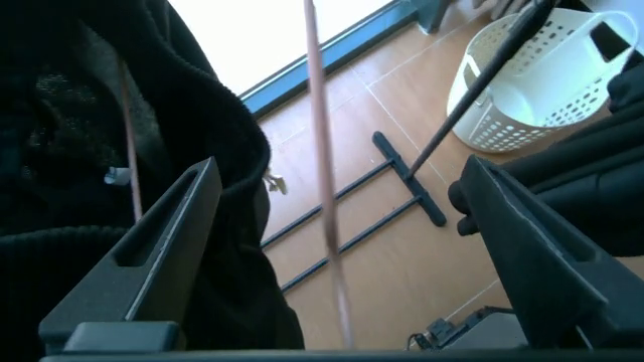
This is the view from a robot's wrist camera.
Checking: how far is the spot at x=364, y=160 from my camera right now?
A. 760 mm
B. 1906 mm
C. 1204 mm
C. 1204 mm
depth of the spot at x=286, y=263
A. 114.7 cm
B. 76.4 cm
A. 114.7 cm
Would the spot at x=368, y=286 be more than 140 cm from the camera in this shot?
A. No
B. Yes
A. No
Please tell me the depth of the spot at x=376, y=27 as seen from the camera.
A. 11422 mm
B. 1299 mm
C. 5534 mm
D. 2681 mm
B. 1299 mm
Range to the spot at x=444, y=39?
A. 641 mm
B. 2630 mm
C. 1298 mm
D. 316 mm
C. 1298 mm
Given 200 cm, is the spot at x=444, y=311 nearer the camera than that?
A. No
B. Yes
B. Yes
